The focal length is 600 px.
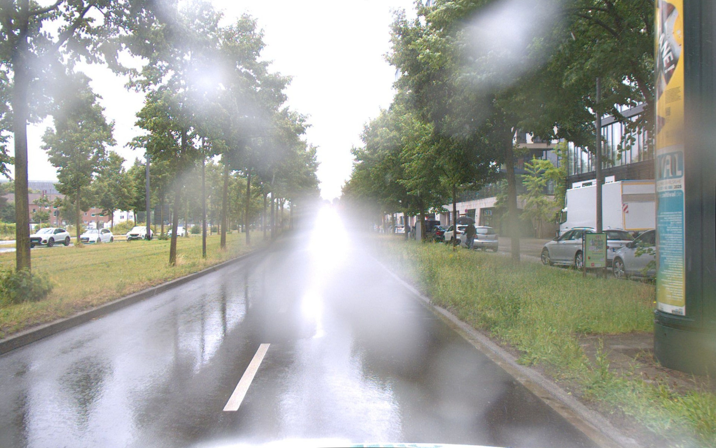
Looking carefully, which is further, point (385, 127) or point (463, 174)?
point (385, 127)

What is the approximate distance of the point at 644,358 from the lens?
6.77 meters

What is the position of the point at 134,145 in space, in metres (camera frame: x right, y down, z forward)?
(-8.01, -2.50, 21.01)

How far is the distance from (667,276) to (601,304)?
4056 mm

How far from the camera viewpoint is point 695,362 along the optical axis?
6115 mm

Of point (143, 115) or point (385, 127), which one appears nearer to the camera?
point (143, 115)

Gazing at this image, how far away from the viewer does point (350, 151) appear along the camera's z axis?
3982cm

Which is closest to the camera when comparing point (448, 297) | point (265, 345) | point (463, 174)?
point (265, 345)

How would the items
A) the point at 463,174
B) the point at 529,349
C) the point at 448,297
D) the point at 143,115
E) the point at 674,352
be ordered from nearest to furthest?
the point at 674,352
the point at 529,349
the point at 448,297
the point at 143,115
the point at 463,174

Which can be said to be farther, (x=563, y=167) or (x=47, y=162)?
(x=563, y=167)

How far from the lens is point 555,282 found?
14936 millimetres

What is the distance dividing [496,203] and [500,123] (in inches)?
1818

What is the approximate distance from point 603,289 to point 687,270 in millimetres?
6651

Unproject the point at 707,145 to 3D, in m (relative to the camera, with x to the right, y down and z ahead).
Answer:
(3.43, -0.71, 6.00)

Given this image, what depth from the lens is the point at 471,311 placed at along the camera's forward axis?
10320mm

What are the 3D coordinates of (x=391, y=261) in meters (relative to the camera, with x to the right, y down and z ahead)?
(1.01, 1.46, 22.17)

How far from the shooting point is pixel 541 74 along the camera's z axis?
12718 mm

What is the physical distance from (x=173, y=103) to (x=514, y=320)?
13.8m

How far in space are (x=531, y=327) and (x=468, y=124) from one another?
43.2 ft

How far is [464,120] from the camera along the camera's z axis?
20437 millimetres

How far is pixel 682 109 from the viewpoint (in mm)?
6270

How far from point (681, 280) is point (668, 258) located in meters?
0.30

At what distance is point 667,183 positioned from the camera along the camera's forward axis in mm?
6490
